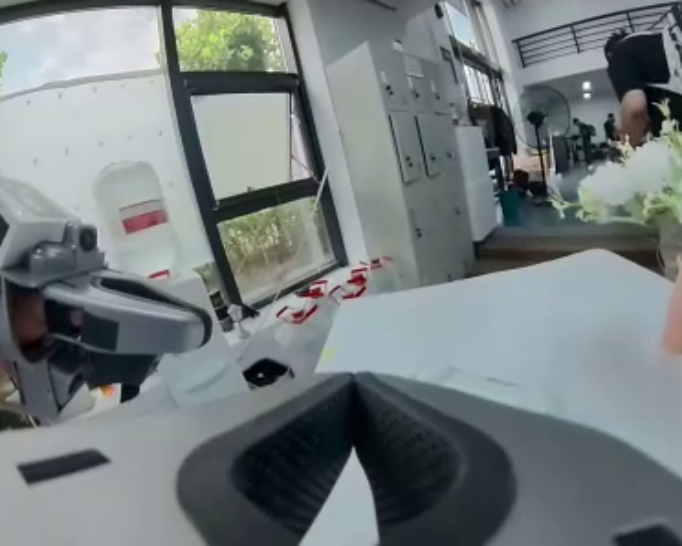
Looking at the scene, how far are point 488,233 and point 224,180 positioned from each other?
2.32m

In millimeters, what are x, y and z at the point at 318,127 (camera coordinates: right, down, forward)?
(-183, -1103, 1908)

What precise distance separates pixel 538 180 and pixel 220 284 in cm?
418.6

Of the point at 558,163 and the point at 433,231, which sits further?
the point at 558,163

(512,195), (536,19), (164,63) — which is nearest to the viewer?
(164,63)

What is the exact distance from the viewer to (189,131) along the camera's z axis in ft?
4.51

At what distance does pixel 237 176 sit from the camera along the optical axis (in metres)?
1.72

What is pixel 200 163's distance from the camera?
1.45 metres

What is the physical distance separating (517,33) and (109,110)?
26.557 feet

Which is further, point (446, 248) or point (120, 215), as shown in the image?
point (446, 248)

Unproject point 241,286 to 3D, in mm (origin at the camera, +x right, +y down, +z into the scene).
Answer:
(-684, 103, 1850)

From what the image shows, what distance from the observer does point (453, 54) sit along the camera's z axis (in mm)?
2826

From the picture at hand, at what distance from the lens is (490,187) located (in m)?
2.36

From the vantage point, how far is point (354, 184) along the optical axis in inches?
73.66

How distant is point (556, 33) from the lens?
149.36 inches

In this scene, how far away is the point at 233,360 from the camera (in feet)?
3.82

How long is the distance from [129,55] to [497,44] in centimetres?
704.6

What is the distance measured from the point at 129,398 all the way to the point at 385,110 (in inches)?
80.62

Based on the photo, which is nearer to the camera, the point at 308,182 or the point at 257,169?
the point at 257,169

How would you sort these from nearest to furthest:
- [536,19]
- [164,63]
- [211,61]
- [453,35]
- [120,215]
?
[120,215], [164,63], [211,61], [453,35], [536,19]

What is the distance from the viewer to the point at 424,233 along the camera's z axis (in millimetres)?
1772

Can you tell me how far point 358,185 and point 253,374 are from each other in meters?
1.37

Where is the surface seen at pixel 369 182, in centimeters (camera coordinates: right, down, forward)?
(18.9, -60.3, 175.9)
